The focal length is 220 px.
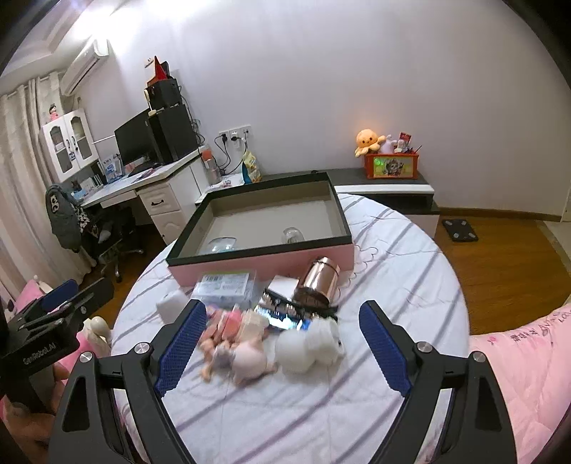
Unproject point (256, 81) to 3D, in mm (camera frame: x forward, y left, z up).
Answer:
(1131, 160, 1050)

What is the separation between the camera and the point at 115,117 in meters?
1.380

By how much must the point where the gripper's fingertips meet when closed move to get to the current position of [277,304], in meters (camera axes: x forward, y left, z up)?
(0.125, 0.005, -0.034)

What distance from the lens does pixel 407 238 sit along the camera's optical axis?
1.048 ft

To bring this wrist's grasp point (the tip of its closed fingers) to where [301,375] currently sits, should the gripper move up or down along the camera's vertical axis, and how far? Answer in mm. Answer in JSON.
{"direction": "down", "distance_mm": 99}

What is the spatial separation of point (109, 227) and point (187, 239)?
1723mm

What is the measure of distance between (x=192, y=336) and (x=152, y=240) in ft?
7.441

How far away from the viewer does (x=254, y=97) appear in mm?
1206

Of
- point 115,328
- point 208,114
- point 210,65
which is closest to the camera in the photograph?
point 115,328

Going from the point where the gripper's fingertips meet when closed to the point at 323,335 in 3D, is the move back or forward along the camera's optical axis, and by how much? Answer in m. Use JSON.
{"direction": "forward", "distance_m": 0.054}

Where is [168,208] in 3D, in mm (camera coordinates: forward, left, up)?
(1239, 707, 226)

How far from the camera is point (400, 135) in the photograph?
1.148 metres

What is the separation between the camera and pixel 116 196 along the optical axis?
1250 millimetres

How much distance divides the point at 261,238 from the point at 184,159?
1147 mm

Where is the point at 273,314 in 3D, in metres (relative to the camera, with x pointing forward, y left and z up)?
(0.254, 0.010, -0.083)

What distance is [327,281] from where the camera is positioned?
0.830 feet

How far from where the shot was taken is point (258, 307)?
26.9cm

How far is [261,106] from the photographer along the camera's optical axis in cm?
124.4

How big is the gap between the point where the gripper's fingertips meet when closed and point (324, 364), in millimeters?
124

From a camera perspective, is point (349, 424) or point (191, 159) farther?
point (191, 159)

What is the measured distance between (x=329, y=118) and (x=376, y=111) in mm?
313

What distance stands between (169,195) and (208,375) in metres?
1.211

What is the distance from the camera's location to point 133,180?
4.160 feet

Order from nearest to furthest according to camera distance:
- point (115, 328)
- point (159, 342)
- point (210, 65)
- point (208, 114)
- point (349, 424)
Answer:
point (159, 342), point (349, 424), point (115, 328), point (210, 65), point (208, 114)

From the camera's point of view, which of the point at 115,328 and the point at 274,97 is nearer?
the point at 115,328

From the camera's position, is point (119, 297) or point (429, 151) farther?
point (119, 297)

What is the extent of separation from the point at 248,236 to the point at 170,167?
1022 millimetres
